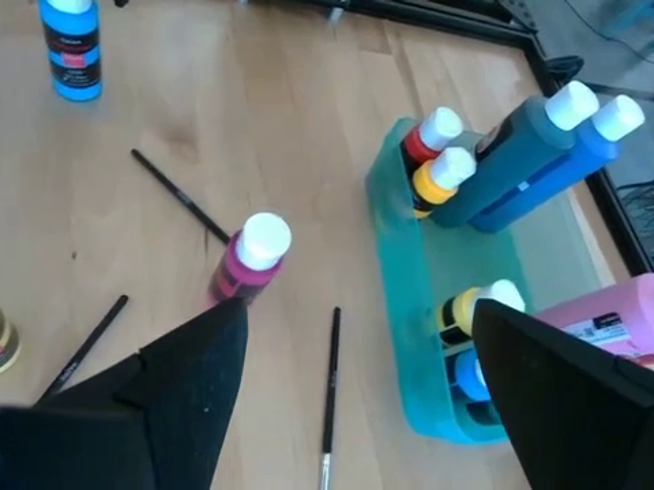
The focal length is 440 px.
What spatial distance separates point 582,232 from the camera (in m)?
0.515

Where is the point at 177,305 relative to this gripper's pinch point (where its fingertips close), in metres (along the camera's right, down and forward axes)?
(-0.112, 0.024, 0.193)

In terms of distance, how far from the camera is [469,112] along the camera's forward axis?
0.524 metres

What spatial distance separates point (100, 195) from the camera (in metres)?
0.313

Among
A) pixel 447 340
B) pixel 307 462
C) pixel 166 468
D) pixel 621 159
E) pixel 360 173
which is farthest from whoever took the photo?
pixel 621 159

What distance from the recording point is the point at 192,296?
0.309 metres

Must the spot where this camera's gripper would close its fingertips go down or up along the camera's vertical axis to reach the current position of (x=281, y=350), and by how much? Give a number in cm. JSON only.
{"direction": "down", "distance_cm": 5.8}

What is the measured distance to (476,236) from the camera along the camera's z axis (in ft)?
1.457

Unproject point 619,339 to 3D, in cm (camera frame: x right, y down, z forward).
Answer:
(19.5, 6.3, 29.4)

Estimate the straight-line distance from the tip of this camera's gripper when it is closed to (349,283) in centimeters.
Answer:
25.4

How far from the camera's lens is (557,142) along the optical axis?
1.050 feet

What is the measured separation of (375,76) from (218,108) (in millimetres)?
190

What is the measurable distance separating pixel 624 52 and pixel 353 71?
3.235 metres

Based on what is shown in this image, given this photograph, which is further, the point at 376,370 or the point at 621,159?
the point at 621,159

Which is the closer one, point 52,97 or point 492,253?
point 52,97

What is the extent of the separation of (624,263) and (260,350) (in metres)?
0.451

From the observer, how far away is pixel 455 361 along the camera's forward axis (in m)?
0.294

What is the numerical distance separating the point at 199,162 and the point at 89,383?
0.312 metres

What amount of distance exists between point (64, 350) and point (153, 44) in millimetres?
270

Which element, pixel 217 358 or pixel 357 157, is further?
pixel 357 157

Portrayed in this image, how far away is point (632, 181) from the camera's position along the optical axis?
2.238 meters

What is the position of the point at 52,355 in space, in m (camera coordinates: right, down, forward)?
(-0.164, 0.066, 0.262)

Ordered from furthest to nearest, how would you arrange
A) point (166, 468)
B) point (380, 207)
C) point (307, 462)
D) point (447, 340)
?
point (380, 207), point (447, 340), point (307, 462), point (166, 468)

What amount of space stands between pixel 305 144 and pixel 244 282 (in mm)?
188

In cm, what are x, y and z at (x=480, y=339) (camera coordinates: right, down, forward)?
(3.6, 2.2, 10.4)

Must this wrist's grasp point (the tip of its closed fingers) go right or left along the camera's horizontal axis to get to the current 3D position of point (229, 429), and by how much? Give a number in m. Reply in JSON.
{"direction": "left", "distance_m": 0.072}

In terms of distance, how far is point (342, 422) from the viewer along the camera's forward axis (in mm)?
314
